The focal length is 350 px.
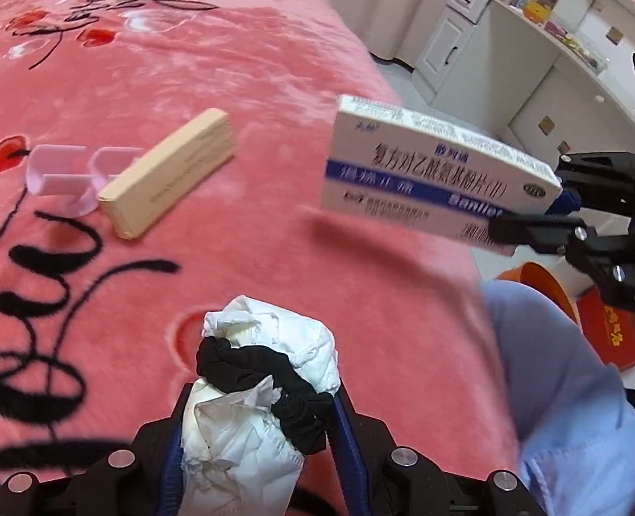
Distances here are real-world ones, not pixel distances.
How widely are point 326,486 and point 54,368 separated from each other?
0.435 ft

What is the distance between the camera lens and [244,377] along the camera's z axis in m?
0.089

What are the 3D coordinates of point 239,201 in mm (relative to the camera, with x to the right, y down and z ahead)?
(-43, -33, 194)

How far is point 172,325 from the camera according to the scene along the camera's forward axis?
145mm

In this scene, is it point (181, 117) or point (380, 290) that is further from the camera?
point (181, 117)

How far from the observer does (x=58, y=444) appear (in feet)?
0.327

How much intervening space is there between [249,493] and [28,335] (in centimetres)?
12.9

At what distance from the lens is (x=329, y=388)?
0.100 m

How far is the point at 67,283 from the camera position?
0.139 m

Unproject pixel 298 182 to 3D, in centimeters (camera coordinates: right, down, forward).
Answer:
(-1.1, -4.7, 21.7)

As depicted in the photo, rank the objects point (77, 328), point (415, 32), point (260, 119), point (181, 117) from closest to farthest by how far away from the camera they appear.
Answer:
point (77, 328) → point (181, 117) → point (260, 119) → point (415, 32)

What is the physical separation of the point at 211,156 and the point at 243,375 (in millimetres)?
144

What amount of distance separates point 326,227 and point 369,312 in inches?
2.18

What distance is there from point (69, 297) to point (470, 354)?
0.753 ft

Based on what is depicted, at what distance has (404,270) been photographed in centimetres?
20.9

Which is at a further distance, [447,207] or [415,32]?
[415,32]

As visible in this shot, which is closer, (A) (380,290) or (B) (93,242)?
(B) (93,242)

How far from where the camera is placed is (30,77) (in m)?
0.222

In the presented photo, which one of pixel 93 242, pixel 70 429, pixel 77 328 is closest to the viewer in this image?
pixel 70 429

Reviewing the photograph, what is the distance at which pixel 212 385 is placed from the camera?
3.45 inches

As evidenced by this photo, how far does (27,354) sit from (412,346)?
0.195 metres

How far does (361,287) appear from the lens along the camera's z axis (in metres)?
0.188

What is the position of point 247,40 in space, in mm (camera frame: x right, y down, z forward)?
(-66, -250, 335)
